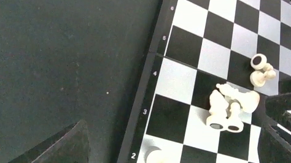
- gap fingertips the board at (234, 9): 7.4 inches
